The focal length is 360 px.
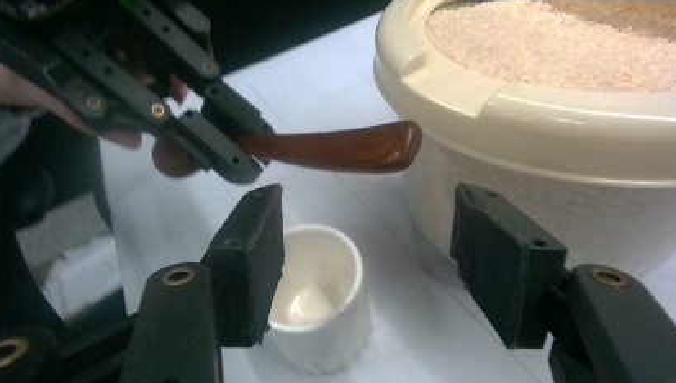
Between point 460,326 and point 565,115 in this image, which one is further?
point 460,326

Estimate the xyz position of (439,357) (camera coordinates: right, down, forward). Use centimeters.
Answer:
(6.0, 9.9, 21.1)

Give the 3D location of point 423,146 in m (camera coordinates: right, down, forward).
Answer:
(0.044, -0.023, 0.186)

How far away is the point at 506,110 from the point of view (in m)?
0.125

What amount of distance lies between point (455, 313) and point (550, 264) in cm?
17.3

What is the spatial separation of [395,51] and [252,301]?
135mm

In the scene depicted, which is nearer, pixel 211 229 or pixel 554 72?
pixel 554 72

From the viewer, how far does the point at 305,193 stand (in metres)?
0.328

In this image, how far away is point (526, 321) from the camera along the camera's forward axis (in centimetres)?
7.4

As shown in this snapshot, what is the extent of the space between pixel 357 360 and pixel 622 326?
0.183 metres

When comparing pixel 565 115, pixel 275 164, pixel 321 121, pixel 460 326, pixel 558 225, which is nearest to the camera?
pixel 565 115

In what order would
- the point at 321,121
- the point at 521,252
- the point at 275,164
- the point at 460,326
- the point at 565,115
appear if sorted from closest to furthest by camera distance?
the point at 521,252 → the point at 565,115 → the point at 460,326 → the point at 275,164 → the point at 321,121

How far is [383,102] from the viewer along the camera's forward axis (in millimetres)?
412

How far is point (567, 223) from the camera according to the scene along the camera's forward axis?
0.155 meters

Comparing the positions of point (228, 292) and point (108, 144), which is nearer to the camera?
point (228, 292)

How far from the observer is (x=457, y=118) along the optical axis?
0.444ft

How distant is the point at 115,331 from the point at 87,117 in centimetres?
10.3

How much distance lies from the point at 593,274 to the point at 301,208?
0.858 feet

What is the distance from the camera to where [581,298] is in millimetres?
63

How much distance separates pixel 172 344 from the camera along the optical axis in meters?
0.053

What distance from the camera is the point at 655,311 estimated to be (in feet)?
0.191

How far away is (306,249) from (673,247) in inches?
7.31

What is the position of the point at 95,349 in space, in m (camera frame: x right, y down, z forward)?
(-0.042, 0.027, 0.061)
